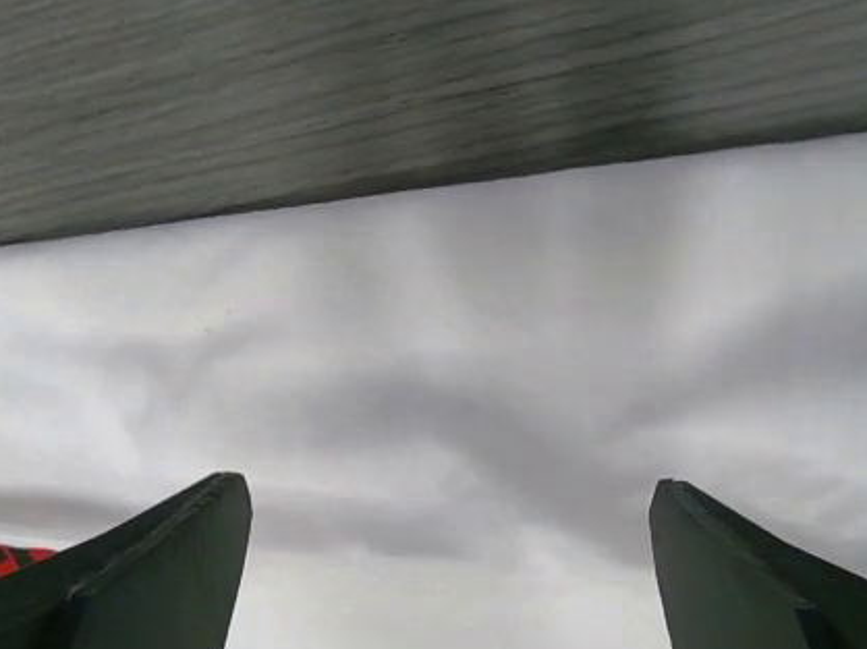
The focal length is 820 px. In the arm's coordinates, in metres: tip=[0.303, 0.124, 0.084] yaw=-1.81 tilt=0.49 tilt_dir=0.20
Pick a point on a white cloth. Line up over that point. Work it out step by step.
White cloth: pixel (453, 382)
Spot straight below the gripper: (506, 362)
Gap right in the picture ≈ -0.014 m
Gap up in the picture ≈ -0.006 m
Picture right, in the arm's axes = (cos(yaw), sin(yaw)) = (cos(-1.81), sin(-1.81)) = (-0.237, -0.972)
Picture up, in the arm's axes = (-sin(yaw), cos(yaw)) = (0.972, -0.237)
Move = gap right * picture right + gap up * picture up = -0.014 * (-0.237, -0.972) + (-0.006) * (0.972, -0.237) = (-0.003, 0.015) m
New position = tip + move = (0.303, 0.124) + (-0.003, 0.015) = (0.300, 0.139) m
Distance to move = sqrt((-0.003)^2 + 0.015^2) = 0.015 m
Lined up before the move (within 0.02 m)? 0.015 < 0.02, so yes
